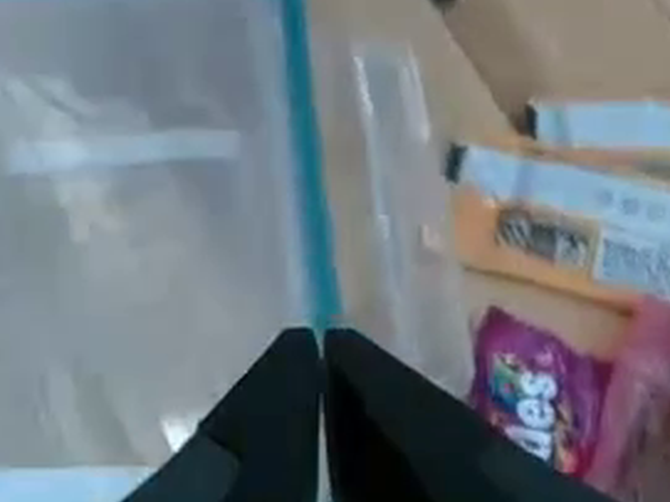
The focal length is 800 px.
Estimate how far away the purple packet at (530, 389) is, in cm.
23.2
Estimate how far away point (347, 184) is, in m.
0.27
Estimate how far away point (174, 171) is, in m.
0.27
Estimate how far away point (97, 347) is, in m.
0.25
